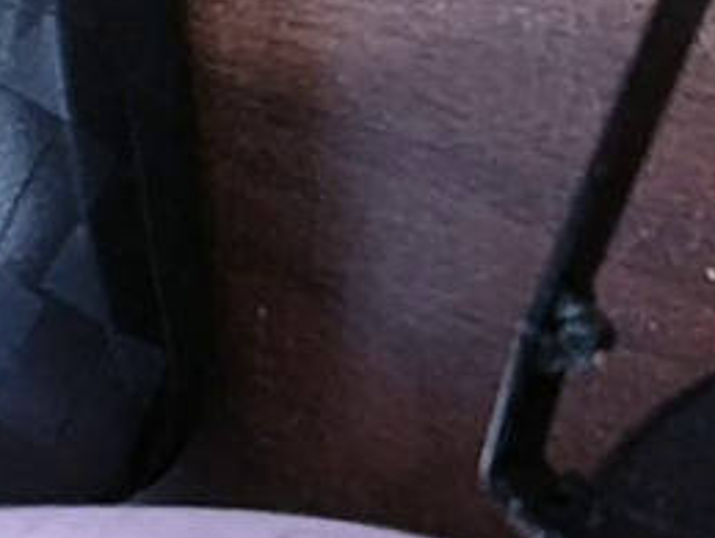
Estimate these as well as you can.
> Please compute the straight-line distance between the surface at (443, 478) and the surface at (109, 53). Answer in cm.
7.1 centimetres
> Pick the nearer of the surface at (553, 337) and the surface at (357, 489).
the surface at (553, 337)
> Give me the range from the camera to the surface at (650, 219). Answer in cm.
9.5 centimetres
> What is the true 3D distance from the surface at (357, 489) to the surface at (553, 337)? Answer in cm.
7.0 centimetres
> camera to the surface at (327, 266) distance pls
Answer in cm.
12.4 centimetres
